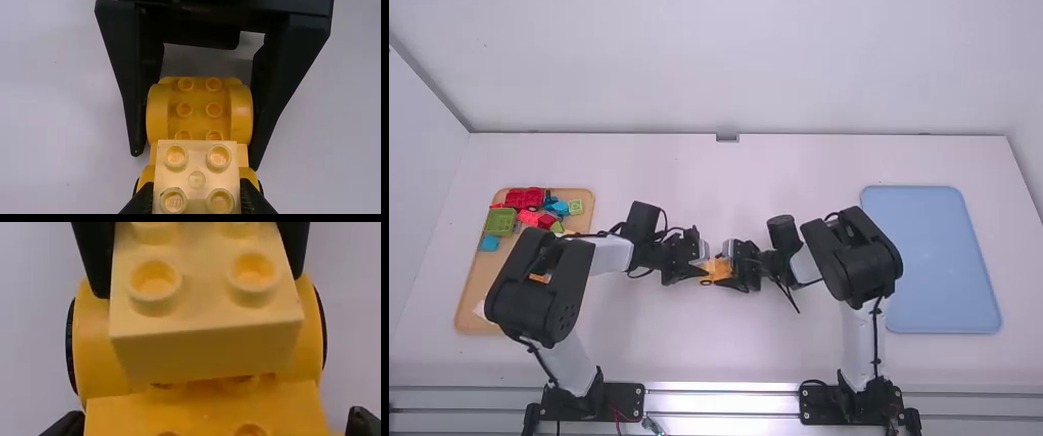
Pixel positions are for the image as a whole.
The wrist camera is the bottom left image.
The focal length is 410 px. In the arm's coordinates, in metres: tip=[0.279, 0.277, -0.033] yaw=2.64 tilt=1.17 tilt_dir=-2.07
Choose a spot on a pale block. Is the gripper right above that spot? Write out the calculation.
Pale block: pixel (203, 332)
Where the gripper would land: (216, 433)
Gap right in the image ≈ -0.003 m
Gap up in the image ≈ 0.003 m
Image right, in the arm's axes = (cos(yaw), sin(yaw)) = (cos(2.64), sin(2.64)) = (-0.877, 0.481)
Image up, in the arm's axes = (-sin(yaw), cos(yaw)) = (-0.481, -0.877)
Move = gap right × image right + gap up × image up = -0.003 × (-0.877, 0.481) + 0.003 × (-0.481, -0.877) = (0.001, -0.004) m
New position = tip + move = (0.279, 0.277) + (0.001, -0.004) = (0.280, 0.273) m
Distance to move = √(0.001² + (-0.004)²) = 0.004 m
Lined up (within 0.02 m)? 0.004 < 0.02, so yes
